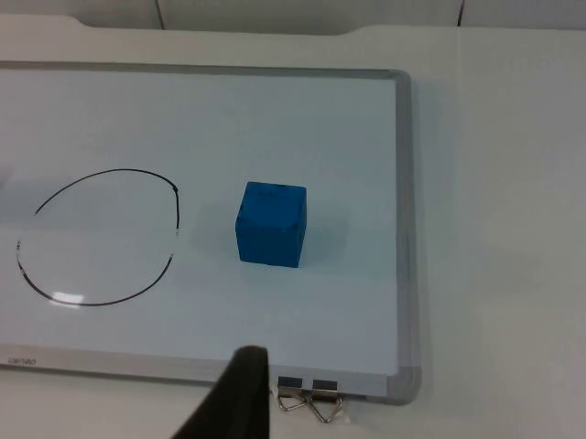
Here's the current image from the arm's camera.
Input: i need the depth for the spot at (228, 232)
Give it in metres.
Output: 0.492 metres.
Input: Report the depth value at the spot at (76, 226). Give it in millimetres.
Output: 506 millimetres.
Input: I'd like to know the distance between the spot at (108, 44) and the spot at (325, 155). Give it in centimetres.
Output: 35.1 centimetres.
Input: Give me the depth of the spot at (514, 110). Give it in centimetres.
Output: 59.0 centimetres.
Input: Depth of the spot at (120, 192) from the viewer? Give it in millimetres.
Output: 532 millimetres.
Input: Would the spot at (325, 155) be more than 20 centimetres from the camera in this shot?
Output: Yep.
